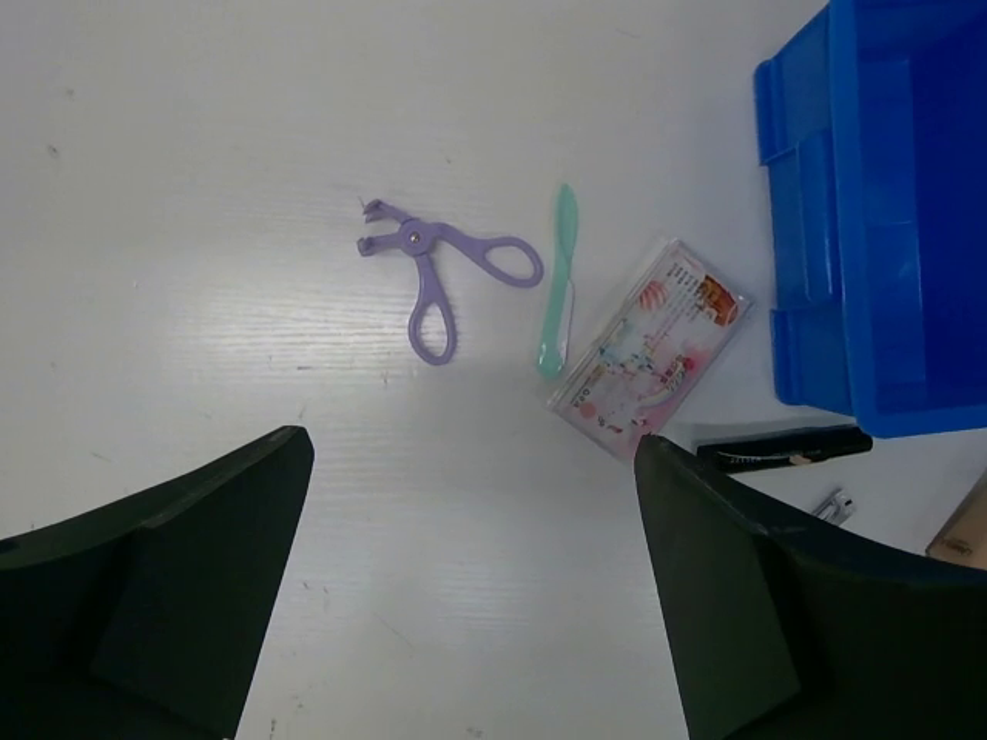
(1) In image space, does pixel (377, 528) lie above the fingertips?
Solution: no
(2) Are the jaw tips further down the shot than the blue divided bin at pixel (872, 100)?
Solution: yes
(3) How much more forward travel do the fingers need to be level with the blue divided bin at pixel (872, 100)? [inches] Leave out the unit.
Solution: 9.8
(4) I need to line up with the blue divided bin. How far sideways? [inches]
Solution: right: 8.4
